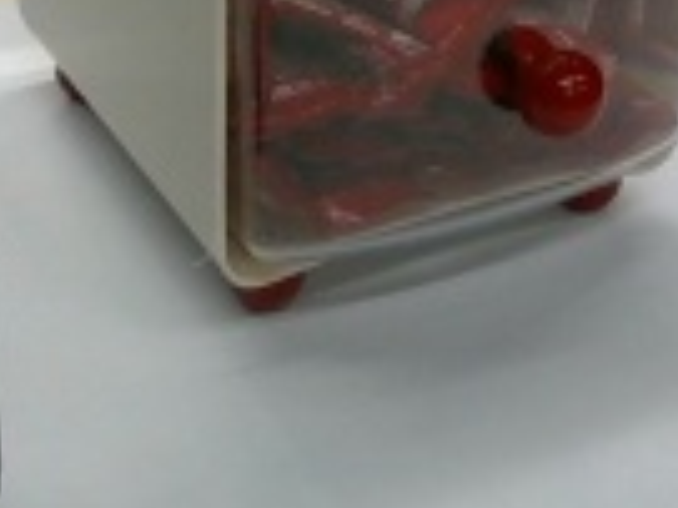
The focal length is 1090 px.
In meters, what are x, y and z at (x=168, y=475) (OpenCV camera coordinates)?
(-0.032, 0.041, 0.202)

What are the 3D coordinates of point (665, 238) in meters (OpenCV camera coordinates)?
(0.082, -0.004, 0.277)

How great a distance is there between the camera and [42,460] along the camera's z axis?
0.204 meters

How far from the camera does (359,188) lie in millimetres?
224

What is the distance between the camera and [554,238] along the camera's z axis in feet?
0.904

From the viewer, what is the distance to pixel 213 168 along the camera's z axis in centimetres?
21.2

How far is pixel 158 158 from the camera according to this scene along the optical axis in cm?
24.0

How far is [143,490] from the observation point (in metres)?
0.199

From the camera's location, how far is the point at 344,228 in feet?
0.745

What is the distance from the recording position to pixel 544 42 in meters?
0.220

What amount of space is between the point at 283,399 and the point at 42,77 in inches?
6.90

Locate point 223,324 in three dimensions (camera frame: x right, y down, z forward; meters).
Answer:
(-0.026, 0.015, 0.241)

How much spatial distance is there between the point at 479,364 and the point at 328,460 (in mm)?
43

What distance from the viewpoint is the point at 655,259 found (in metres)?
0.268
